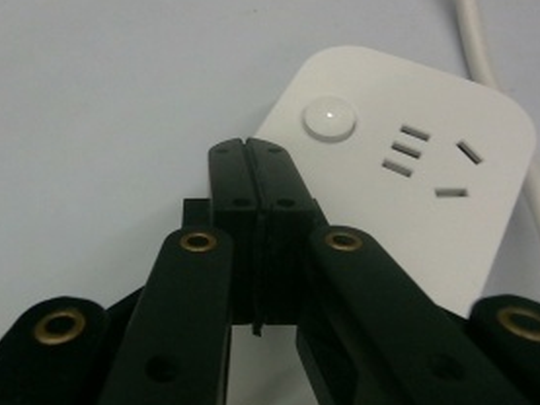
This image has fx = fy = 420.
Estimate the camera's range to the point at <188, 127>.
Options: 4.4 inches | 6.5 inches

6.5 inches

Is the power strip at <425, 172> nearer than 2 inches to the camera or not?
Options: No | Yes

No

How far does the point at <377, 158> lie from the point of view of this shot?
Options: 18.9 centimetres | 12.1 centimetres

12.1 centimetres

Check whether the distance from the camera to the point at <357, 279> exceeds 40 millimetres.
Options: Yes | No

Yes

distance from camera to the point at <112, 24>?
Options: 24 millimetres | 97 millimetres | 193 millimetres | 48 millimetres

193 millimetres

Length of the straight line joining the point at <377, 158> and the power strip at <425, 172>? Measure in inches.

0.5 inches.

